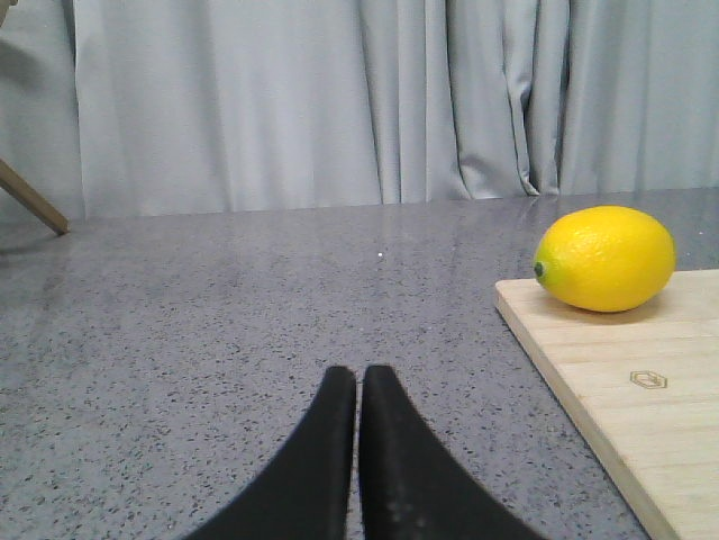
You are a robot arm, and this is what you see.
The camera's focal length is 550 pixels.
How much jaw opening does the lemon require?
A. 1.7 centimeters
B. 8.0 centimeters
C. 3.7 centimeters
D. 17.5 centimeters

B

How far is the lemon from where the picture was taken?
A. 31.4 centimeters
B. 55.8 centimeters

A

